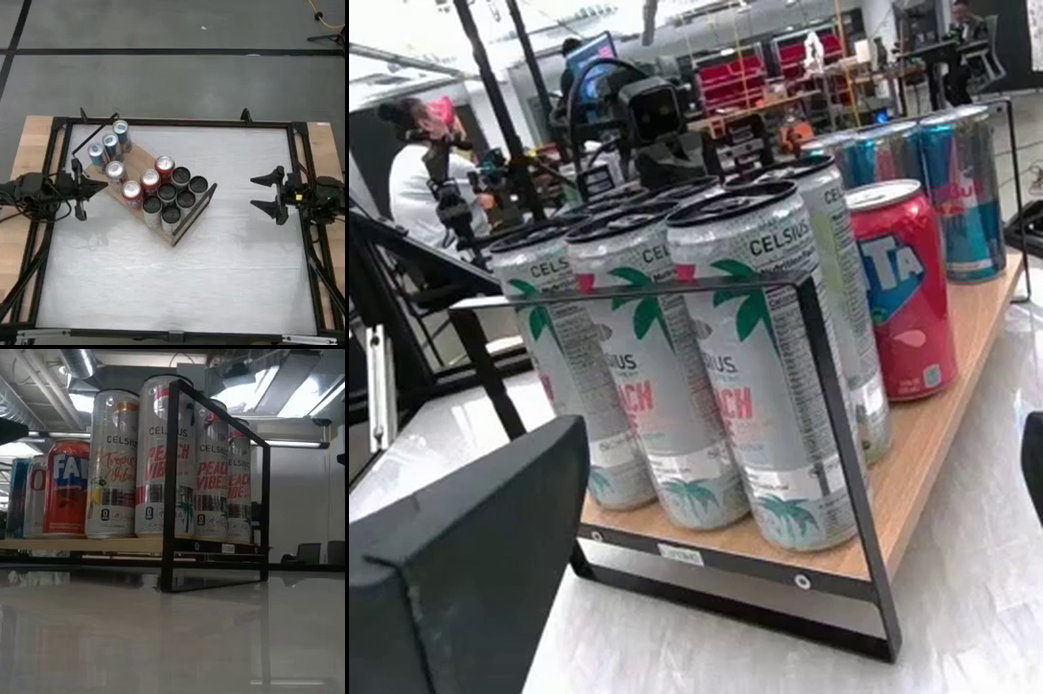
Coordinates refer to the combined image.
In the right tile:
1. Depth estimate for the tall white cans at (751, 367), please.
242 mm
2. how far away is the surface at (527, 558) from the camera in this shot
88 mm
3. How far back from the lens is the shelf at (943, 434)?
340 mm
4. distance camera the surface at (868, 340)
310 mm
